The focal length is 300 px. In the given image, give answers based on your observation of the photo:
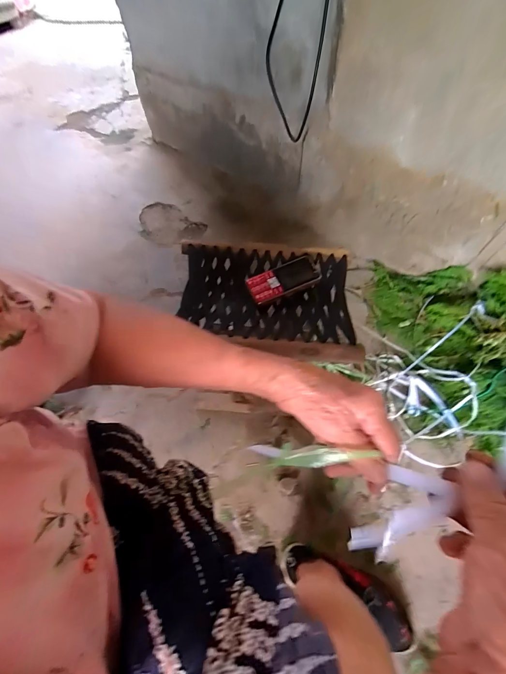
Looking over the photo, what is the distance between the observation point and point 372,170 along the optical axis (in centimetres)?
81.6

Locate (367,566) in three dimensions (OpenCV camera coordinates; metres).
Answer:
(0.219, 0.437, 0.580)

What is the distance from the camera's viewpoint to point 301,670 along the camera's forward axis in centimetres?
20.1

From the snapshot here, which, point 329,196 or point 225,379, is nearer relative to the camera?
point 225,379

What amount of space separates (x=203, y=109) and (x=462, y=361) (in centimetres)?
114.0

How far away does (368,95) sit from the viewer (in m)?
0.722

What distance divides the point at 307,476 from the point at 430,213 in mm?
723

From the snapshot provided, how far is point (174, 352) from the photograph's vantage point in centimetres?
27.6

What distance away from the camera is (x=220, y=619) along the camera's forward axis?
21.7cm

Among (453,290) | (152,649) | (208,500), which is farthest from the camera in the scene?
(453,290)

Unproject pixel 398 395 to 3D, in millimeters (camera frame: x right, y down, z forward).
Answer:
(349, 140, 728)

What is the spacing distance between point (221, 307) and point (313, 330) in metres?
0.160

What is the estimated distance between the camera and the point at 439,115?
2.153 ft

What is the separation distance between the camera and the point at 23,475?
0.193m

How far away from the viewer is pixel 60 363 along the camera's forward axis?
225 millimetres

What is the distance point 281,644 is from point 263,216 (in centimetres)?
104.8

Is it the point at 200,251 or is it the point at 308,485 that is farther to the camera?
the point at 308,485

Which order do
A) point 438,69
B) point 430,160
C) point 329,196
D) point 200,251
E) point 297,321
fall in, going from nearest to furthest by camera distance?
point 297,321 → point 200,251 → point 438,69 → point 430,160 → point 329,196

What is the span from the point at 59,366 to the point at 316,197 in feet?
3.190

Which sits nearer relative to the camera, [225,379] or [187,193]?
[225,379]

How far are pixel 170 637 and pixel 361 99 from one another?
100.1 cm

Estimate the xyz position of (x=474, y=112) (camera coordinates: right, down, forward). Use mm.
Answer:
(452, -457, 621)

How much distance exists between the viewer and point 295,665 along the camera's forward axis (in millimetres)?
203
